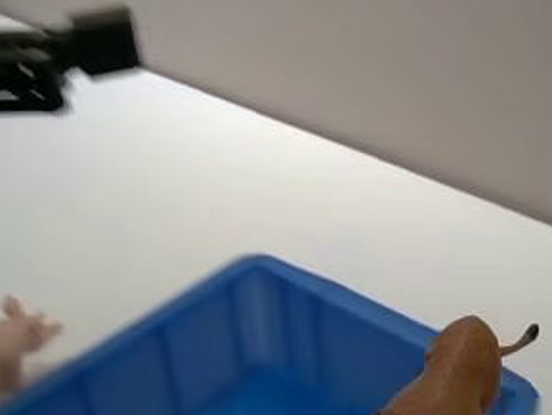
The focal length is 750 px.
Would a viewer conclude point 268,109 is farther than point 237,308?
Yes

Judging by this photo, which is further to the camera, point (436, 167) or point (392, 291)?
point (436, 167)

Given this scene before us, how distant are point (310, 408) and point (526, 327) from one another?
154mm

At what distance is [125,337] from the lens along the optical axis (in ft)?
1.172

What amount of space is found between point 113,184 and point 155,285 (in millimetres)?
142

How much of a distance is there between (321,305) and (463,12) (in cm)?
28.6

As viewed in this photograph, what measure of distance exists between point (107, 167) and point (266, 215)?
15.7cm

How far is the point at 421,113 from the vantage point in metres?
0.619

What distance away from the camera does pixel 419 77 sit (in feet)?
1.997

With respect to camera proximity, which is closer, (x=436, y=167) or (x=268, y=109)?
(x=436, y=167)

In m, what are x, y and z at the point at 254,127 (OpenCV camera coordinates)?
(-0.017, -0.072, 0.711)

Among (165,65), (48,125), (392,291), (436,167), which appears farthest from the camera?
(165,65)

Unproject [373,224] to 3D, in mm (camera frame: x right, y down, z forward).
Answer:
(74, 13, 566)

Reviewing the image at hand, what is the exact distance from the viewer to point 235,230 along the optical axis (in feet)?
1.874

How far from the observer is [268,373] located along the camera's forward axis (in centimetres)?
42.0

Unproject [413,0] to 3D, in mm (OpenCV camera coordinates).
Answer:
(105, -155, 583)

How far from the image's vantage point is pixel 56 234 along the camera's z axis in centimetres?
58.1

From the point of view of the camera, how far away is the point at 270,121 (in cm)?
71.7

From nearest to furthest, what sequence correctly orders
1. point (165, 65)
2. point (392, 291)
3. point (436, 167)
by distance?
point (392, 291)
point (436, 167)
point (165, 65)

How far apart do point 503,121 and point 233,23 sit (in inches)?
11.05

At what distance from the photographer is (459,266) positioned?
0.515m

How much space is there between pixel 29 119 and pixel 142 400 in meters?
0.441

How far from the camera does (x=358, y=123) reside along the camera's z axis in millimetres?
672
